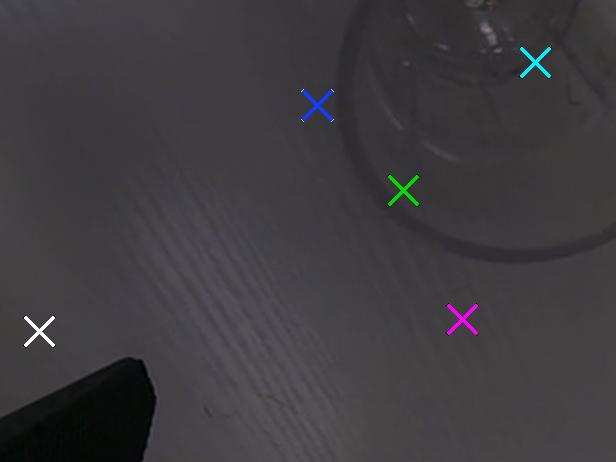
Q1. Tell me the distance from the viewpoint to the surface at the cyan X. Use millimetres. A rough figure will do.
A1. ~209 millimeters

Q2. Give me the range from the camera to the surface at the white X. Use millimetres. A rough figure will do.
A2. ~248 millimeters

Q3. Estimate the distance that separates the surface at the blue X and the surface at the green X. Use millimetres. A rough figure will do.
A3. ~31 millimeters

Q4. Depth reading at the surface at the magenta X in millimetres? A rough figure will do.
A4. ~248 millimeters

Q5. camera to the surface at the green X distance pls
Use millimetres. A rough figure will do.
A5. ~227 millimeters

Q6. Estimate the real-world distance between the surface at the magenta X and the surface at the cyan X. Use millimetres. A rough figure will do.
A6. ~76 millimeters

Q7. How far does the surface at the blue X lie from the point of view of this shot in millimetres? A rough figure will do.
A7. ~215 millimeters

